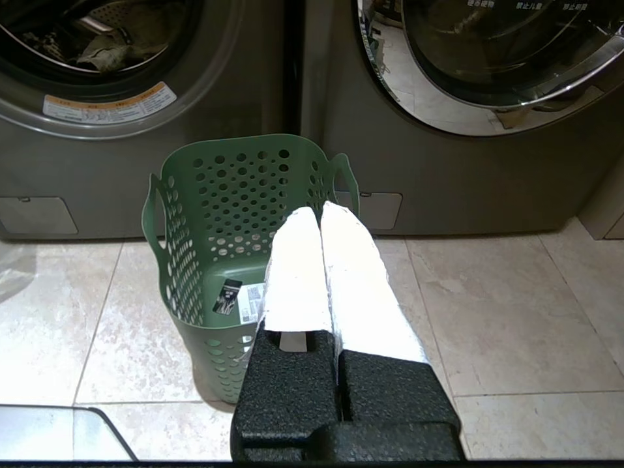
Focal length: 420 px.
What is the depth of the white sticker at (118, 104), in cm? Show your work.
Real size ≈ 23.4 cm
Edges: (44, 113), (176, 98)
Size in pixels = √((176 − 44)² + (113 − 98)²) = 133 px
Distance = focal length × real size / size in pixels = 420 × 23.4 / 133 = 73.9 cm
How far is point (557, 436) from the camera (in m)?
0.706
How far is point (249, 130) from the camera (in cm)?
81.6
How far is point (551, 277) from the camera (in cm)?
93.8
